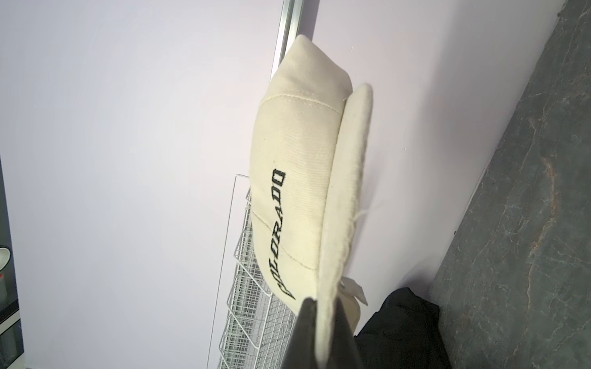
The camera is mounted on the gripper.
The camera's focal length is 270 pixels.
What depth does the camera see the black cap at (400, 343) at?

45.4 centimeters.

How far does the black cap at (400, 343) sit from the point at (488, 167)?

31.3 centimeters.

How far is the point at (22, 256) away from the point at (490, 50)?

104.9 centimeters.

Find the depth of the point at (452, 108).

42.1 centimeters.

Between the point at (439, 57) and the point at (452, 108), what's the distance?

8.2 centimeters.

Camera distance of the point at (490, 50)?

37.9 centimeters.

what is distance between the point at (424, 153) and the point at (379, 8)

23.7 centimeters.

